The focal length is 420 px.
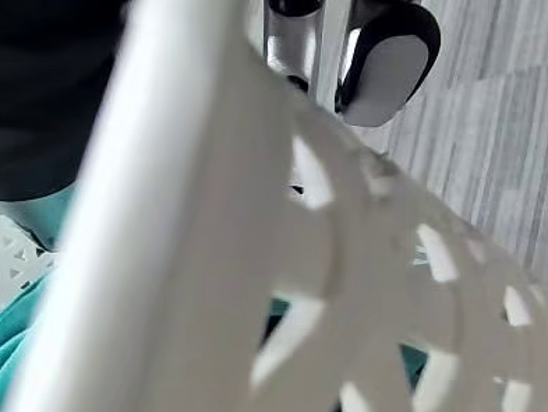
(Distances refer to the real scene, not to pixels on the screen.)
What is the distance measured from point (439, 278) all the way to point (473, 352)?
1.3 cm

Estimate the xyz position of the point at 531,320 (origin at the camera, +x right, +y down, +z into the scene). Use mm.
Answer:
(54, 24, 95)

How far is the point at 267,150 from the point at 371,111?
0.08 m

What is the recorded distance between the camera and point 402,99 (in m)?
0.13

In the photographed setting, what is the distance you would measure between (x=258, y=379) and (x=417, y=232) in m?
0.03

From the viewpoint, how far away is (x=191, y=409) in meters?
0.04

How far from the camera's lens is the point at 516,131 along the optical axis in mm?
701

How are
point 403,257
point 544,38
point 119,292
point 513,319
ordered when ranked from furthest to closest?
point 544,38 → point 513,319 → point 403,257 → point 119,292

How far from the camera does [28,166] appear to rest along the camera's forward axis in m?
0.06

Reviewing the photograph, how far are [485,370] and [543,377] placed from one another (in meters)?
0.03

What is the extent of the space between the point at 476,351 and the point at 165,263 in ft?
0.19

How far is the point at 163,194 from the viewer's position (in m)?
0.04

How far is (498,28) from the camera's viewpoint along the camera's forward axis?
788 mm

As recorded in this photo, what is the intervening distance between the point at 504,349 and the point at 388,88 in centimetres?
6.7

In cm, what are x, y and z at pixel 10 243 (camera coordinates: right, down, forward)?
(-11.5, 1.6, 17.4)

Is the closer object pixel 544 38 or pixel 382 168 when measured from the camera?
pixel 382 168

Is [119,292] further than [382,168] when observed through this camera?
No

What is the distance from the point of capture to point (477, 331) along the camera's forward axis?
7.2 centimetres

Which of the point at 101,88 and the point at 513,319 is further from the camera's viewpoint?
the point at 513,319

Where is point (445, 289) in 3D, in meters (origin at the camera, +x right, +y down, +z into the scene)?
(0.025, 0.012, 0.066)

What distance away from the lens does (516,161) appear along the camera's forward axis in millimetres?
687

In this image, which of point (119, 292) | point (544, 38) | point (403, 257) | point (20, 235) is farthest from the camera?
point (544, 38)

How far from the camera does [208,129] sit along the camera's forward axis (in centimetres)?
3.9
